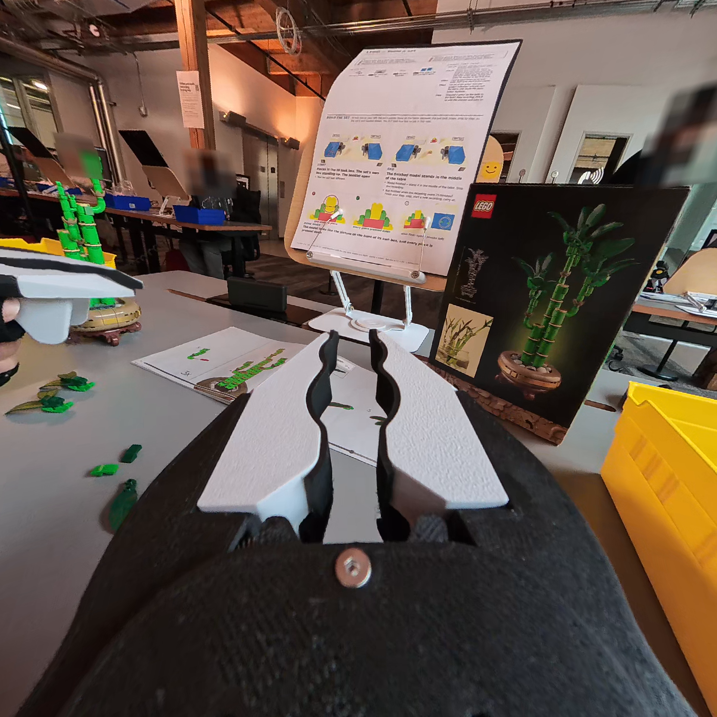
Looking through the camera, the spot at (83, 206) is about 386 mm away.
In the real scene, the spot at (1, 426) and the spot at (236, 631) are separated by 398 mm, point to point.
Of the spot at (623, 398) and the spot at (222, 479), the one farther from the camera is the spot at (623, 398).
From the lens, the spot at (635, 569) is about 226 mm away.
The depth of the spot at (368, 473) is 282 mm.
